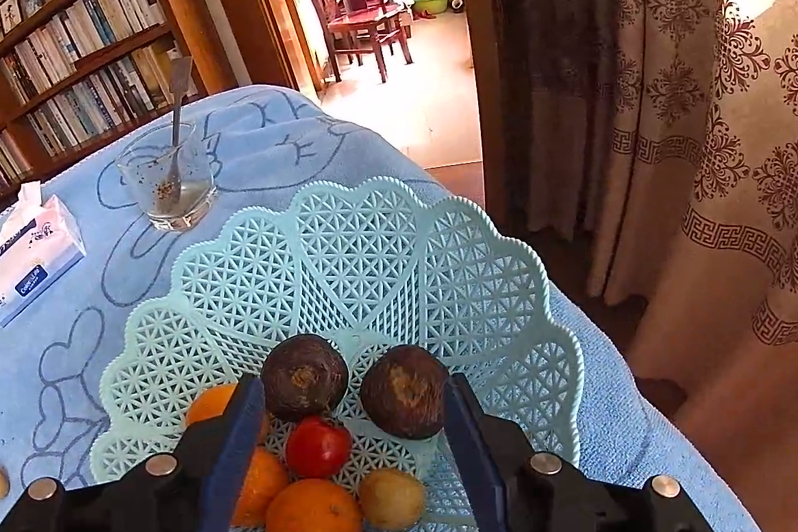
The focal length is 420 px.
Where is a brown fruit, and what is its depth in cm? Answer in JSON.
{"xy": [401, 387], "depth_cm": 16.7}
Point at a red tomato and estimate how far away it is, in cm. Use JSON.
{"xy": [318, 449], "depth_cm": 16.1}
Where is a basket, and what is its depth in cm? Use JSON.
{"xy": [371, 270], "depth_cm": 21.8}
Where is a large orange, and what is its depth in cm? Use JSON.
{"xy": [314, 523], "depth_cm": 13.6}
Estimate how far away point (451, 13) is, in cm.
336.7
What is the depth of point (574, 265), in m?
1.01
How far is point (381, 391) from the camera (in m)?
0.17
